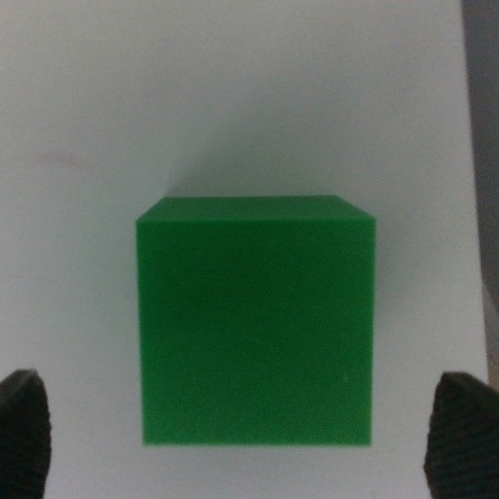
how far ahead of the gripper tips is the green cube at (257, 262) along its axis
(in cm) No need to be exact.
About 2 centimeters, forward only.
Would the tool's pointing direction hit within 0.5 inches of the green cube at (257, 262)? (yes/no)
no
